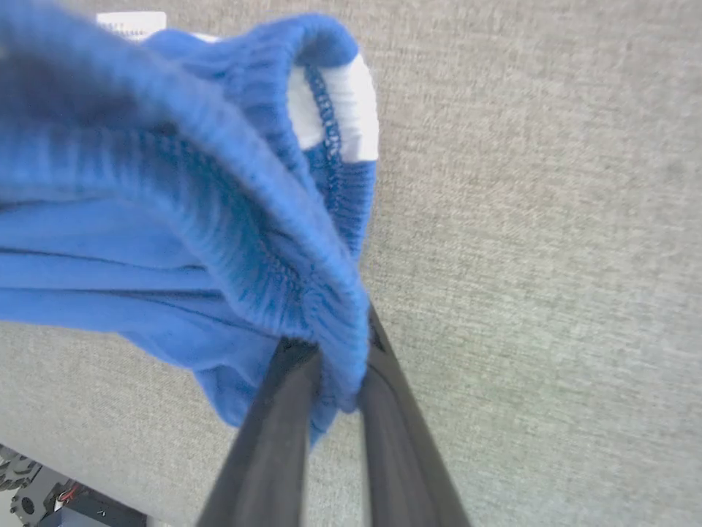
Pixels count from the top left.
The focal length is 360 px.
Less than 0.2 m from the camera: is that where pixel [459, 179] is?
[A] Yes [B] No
A
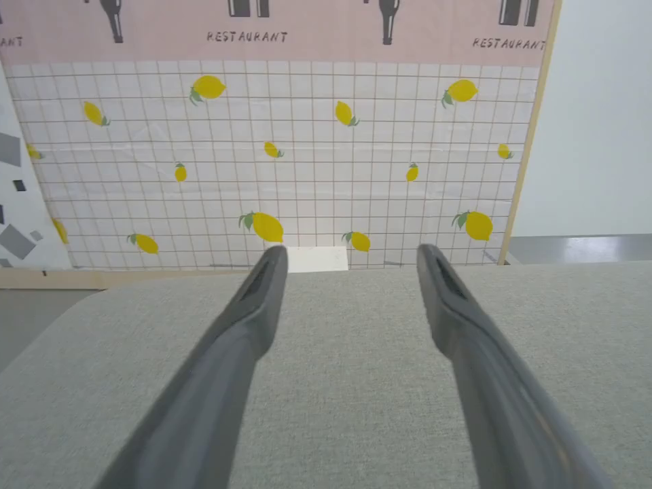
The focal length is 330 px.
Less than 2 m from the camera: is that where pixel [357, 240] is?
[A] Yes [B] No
A
